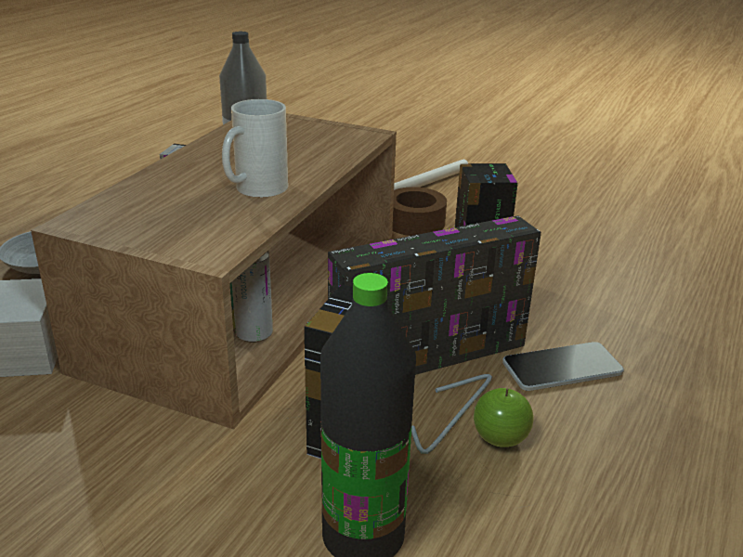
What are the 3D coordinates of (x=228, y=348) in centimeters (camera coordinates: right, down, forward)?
(-16.7, 8.2, 91.7)

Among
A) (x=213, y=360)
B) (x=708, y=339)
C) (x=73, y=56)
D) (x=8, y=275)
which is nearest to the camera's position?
(x=213, y=360)

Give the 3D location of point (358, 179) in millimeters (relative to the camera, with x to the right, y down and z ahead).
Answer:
(-21, -169, 1345)

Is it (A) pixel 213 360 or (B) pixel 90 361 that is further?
(B) pixel 90 361

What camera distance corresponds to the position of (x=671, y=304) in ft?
4.130

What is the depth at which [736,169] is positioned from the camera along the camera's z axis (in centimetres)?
177.2

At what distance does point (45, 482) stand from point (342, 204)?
27.03 inches

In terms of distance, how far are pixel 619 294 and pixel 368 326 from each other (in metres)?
0.724

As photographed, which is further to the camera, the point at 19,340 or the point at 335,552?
the point at 19,340

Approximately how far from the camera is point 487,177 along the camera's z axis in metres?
1.190

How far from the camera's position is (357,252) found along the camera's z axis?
0.991 meters

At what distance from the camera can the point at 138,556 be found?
2.644 feet

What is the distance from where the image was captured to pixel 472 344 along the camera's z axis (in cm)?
110.1

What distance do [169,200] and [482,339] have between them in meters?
0.468

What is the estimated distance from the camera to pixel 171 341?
0.947 metres

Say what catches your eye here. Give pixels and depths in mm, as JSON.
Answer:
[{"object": "phone", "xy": [562, 366], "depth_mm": 1095}]

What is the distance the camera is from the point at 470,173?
47.41 inches

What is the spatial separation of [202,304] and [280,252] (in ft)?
1.493
